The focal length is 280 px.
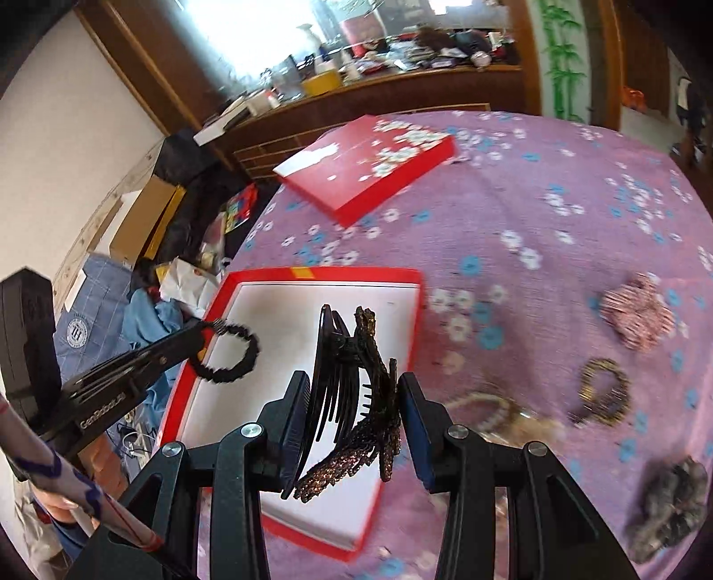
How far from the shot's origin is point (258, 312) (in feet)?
1.08

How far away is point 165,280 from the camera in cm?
73.9

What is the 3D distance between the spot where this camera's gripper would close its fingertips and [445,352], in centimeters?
13.2

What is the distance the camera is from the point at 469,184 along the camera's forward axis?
0.33 m

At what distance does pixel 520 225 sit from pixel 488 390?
19.6cm

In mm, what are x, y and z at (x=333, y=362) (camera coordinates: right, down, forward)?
(-9, 26, 129)

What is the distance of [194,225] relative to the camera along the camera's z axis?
88.4cm

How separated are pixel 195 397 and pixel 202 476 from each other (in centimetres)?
29.2

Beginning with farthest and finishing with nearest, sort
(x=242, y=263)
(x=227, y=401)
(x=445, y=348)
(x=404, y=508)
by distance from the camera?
(x=242, y=263) > (x=227, y=401) > (x=445, y=348) > (x=404, y=508)

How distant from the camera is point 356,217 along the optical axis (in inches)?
14.00

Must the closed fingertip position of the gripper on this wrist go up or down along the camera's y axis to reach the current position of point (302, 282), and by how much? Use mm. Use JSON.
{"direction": "up", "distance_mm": 67}

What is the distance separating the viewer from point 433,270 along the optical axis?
11.02 inches

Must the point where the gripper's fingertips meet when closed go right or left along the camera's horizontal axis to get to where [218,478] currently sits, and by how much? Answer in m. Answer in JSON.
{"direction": "left", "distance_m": 0.035}

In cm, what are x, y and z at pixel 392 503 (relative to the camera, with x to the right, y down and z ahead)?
(3.3, 15.9, 18.0)

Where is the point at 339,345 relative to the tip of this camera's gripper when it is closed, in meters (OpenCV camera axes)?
(-0.007, -0.019, 0.001)

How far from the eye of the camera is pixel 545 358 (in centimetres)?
19.3

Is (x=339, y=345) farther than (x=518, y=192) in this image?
No

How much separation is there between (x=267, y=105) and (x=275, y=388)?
2.826 feet

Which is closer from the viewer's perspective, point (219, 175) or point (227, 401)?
point (227, 401)

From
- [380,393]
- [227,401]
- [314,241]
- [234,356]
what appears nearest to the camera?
[380,393]

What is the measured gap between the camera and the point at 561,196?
10.39 inches

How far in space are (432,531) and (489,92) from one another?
820mm

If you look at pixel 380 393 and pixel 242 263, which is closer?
pixel 380 393

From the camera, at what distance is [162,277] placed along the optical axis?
0.76m

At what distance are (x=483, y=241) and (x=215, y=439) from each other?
0.38 metres

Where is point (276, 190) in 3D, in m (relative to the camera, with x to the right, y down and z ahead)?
(-0.297, -0.465, 0.981)

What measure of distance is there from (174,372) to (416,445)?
90.5cm
